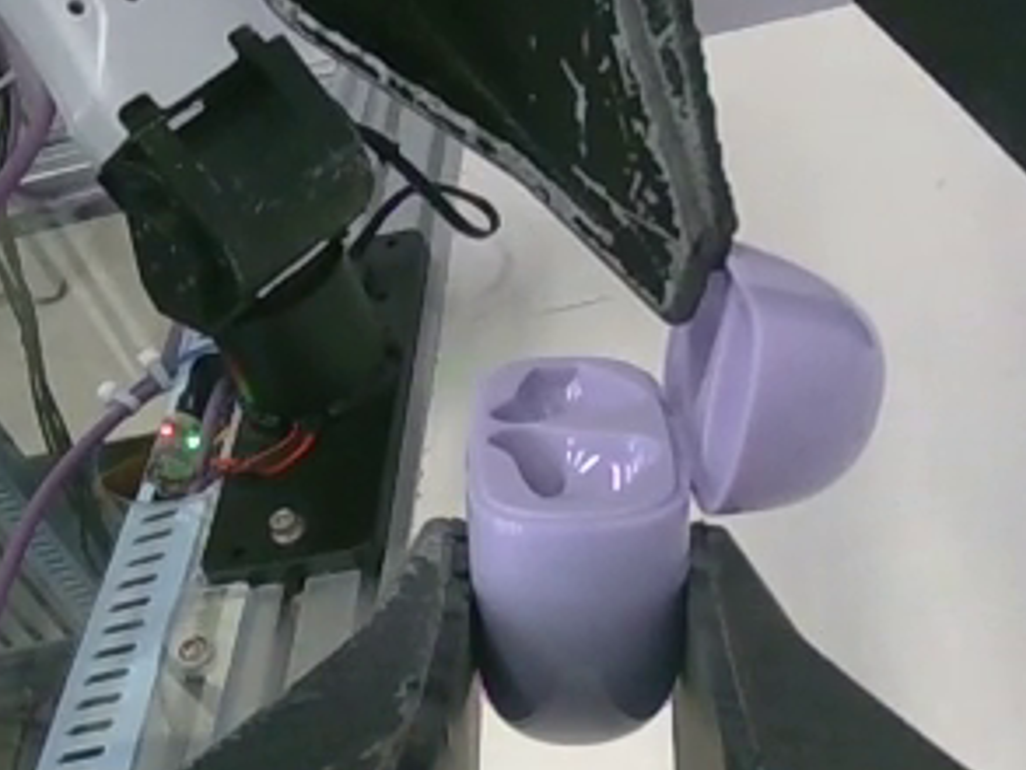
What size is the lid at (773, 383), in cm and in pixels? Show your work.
Physical span ≈ 2.3 cm
Edges: (694, 491), (842, 291)
Span in pixels = √((842 − 694)² + (491 − 291)²) = 249 px
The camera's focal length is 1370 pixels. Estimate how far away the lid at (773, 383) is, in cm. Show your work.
Distance = focal length × physical span ÷ span in pixels = 1370 × 2.3 ÷ 249 = 12.7 cm
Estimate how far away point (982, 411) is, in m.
0.466
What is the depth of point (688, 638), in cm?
12.4
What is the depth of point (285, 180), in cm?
46.9
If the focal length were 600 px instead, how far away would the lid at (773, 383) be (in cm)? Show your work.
Distance = focal length × physical span ÷ span in pixels = 600 × 2.3 ÷ 249 = 5.5 cm
